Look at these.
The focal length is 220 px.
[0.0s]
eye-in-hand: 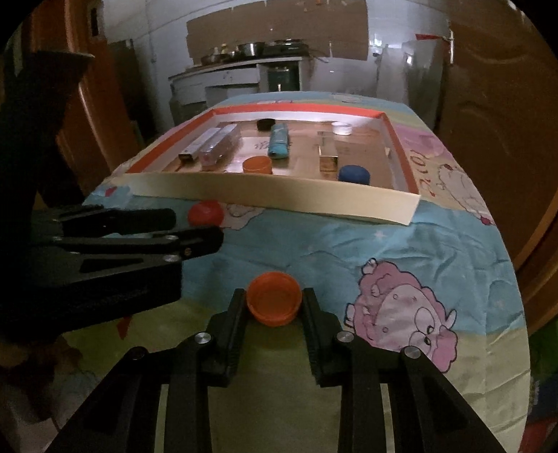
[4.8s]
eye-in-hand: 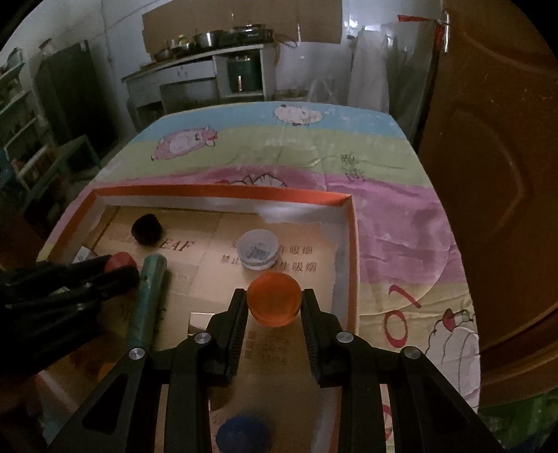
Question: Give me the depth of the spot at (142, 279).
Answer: 5.5 inches.

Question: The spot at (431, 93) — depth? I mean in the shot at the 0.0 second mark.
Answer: 38.0 inches.

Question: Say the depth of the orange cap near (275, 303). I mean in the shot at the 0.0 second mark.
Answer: 4.5 inches.

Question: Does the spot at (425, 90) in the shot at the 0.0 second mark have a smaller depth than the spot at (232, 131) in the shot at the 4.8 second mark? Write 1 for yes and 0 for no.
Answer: 0

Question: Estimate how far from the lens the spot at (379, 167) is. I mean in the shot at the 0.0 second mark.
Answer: 8.6 inches.

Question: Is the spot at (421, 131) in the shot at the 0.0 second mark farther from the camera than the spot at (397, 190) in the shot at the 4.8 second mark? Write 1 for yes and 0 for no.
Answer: 1

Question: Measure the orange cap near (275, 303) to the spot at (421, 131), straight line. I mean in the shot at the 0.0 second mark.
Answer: 16.1 inches.

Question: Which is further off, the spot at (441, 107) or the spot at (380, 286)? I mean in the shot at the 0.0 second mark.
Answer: The spot at (441, 107).

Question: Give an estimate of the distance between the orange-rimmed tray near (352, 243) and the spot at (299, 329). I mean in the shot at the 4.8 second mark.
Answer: 2.6 inches.

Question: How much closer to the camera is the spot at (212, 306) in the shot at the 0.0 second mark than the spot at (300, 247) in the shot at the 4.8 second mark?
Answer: 1.7 inches.

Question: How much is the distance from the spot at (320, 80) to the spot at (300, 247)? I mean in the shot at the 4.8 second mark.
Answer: 44.2 inches.

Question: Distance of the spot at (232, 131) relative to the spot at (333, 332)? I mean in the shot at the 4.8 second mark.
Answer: 13.0 inches.

